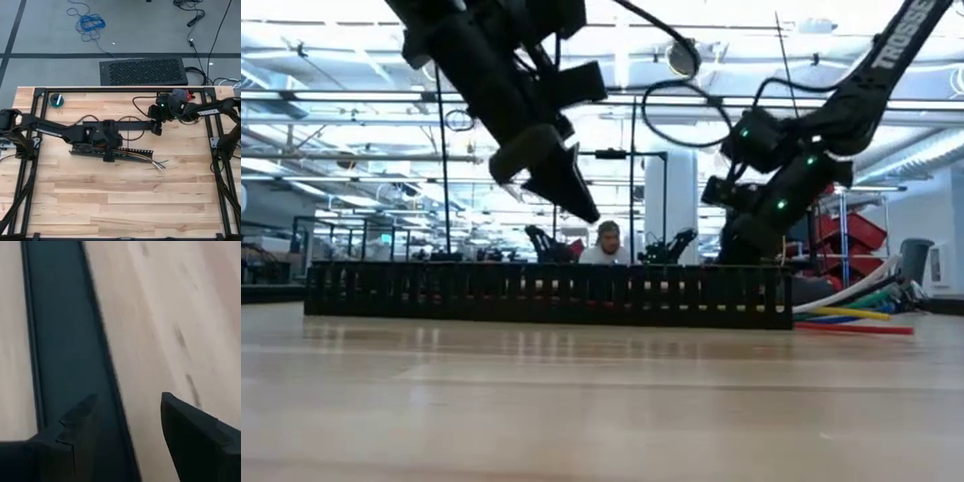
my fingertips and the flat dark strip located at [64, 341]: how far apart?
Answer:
7.2 centimetres
